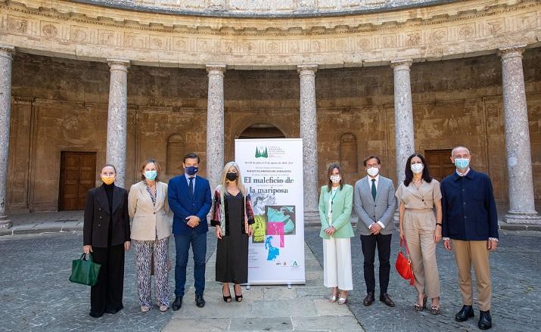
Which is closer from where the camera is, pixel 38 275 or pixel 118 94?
pixel 38 275

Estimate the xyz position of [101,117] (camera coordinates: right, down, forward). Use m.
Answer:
(-8.21, -2.35, 16.41)

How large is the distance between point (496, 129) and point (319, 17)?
10052mm

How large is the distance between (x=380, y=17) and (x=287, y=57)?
11.6ft

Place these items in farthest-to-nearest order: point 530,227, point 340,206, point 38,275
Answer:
point 530,227
point 38,275
point 340,206

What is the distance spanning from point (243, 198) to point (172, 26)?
9.61 meters

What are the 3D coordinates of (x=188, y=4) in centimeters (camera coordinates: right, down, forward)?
(-317, -619, 1301)

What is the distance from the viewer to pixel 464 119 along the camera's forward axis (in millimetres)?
16141

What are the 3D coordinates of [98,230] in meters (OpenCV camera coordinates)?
(-2.28, 0.86, 4.50)

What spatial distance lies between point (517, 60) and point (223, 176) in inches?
450

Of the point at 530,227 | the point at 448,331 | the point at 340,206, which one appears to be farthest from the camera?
the point at 530,227

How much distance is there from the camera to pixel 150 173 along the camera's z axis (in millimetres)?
4758

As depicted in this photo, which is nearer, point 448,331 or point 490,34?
point 448,331

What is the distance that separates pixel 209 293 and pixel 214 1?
11.3 meters

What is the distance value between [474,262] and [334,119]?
44.2ft

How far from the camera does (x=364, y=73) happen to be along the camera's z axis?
55.7 feet

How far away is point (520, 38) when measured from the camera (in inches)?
435

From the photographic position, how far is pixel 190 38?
12.6 m

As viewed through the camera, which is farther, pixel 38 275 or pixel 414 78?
pixel 414 78

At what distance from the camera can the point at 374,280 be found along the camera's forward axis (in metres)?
4.92

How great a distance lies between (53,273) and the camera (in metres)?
6.49

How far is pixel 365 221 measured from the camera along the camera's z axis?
192 inches

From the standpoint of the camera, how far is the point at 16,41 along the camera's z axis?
36.0 ft
